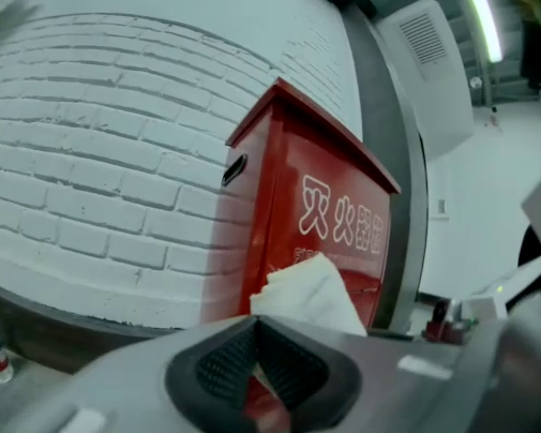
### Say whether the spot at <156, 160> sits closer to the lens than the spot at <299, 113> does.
no

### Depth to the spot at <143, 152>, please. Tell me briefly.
Maybe 27.2 cm.

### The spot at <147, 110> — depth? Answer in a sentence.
It's roughly 27.3 cm from the lens.

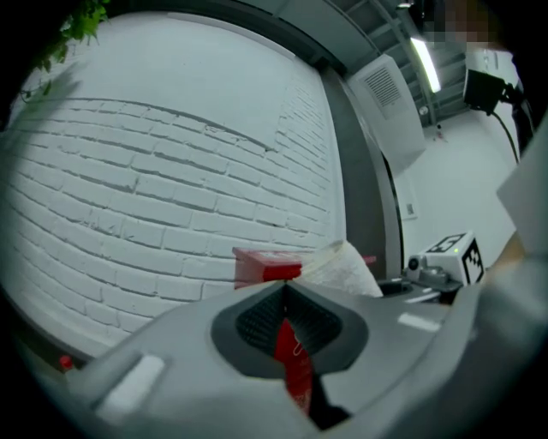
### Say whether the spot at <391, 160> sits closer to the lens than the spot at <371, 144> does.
no

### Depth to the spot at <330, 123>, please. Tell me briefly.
Maybe 84.1 cm.

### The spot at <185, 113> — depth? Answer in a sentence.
It's roughly 32.9 cm from the lens.

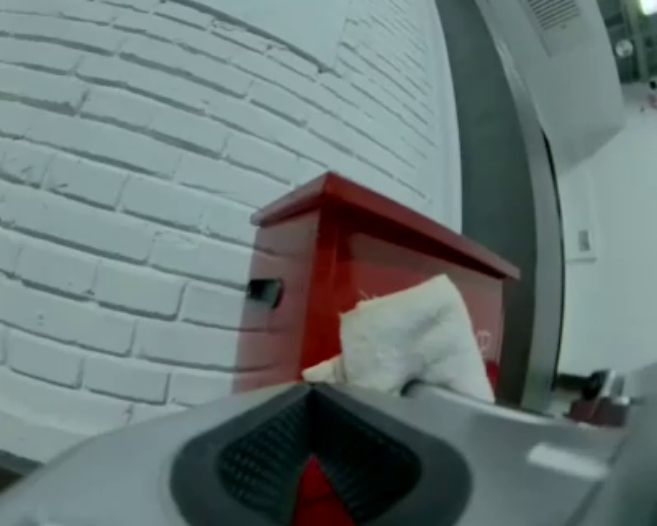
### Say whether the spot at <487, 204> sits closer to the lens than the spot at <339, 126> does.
no

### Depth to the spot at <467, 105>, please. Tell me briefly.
Maybe 68.7 cm.

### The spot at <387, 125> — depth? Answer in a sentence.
It's roughly 56.8 cm from the lens.

